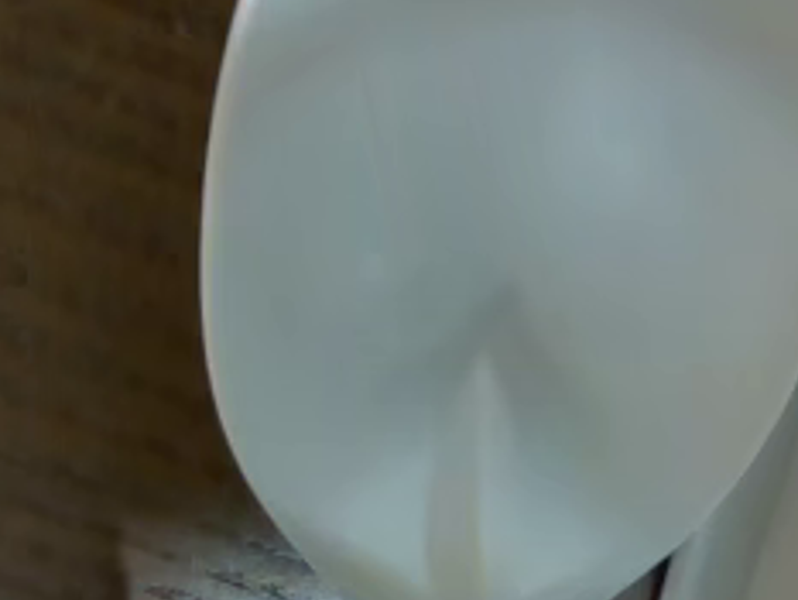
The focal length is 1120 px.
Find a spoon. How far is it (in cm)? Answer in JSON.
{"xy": [549, 66], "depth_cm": 6.7}
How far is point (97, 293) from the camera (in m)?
0.08
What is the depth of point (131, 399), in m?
0.08
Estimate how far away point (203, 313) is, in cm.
7.2
